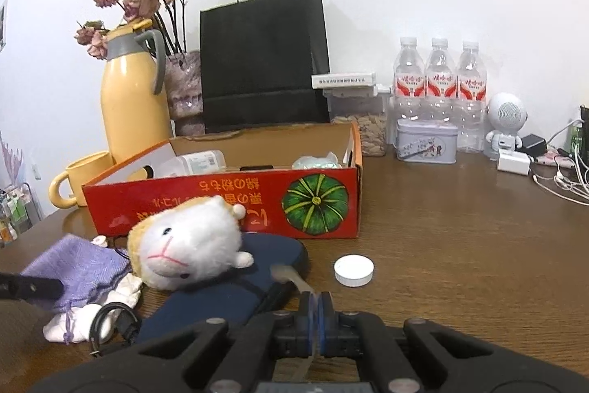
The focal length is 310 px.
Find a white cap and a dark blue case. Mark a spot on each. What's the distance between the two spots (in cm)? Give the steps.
White cap: pixel (354, 271), depth ≈ 22.8 cm
Dark blue case: pixel (220, 303), depth ≈ 17.2 cm
Gap in the image plane ≈ 8.7 cm
Depth gap = 22.8 − 17.2 = 5.6 cm
Straight-line distance = √(gap in the image plane² + depth gap²) = √(8.7² + 5.6²) = 10.3 cm
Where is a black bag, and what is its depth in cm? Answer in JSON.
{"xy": [264, 62], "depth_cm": 50.8}
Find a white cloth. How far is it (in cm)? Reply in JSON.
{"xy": [126, 292], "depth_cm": 20.7}
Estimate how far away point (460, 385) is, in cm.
5.2
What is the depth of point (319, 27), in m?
0.499
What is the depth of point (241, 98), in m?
0.554
